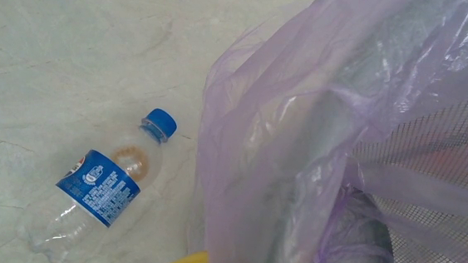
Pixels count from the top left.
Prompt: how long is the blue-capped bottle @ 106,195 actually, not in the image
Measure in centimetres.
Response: 16.8

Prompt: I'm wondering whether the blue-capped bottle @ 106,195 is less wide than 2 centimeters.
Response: No

